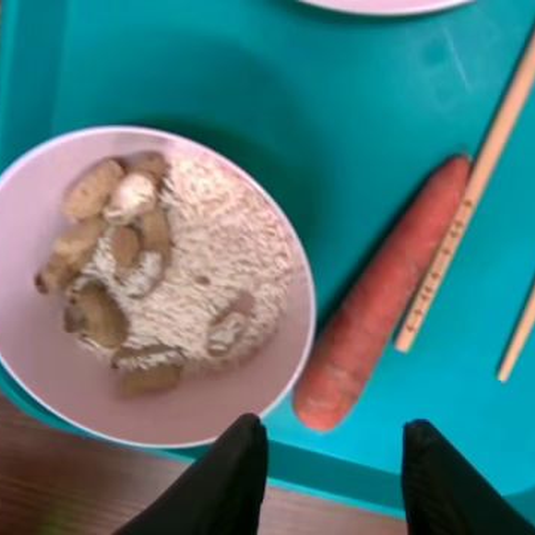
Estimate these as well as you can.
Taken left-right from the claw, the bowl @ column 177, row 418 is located 6 cm left.
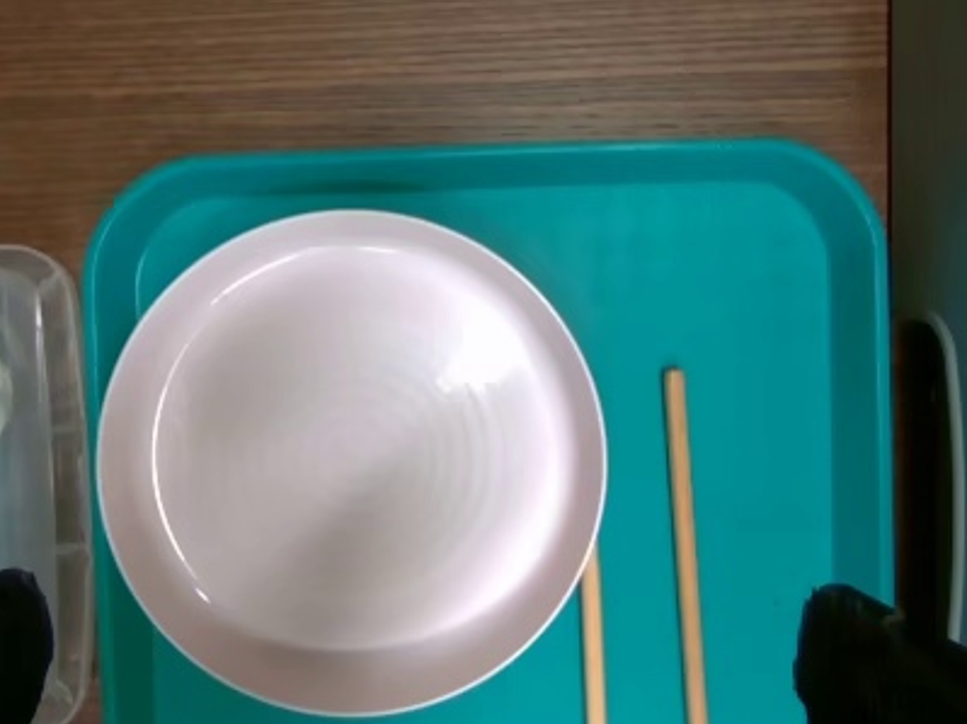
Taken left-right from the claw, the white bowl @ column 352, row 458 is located 3 cm left.
